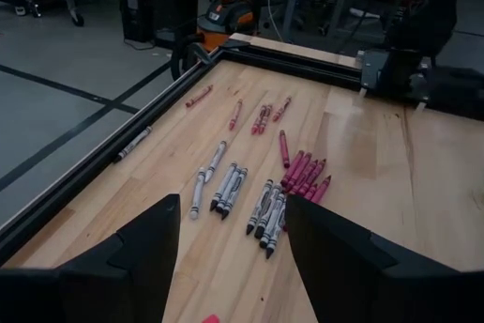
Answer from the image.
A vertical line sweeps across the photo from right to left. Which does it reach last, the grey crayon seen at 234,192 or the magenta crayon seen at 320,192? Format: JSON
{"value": "the grey crayon"}
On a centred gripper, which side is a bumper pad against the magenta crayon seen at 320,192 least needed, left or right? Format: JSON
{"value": "left"}
